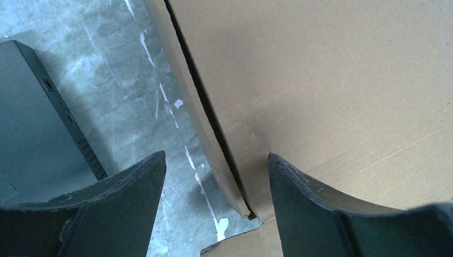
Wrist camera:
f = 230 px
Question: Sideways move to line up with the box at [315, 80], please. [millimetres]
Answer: 63 millimetres to the right, more or less.

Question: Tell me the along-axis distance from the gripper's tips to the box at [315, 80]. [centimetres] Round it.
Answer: Around 4 centimetres forward.

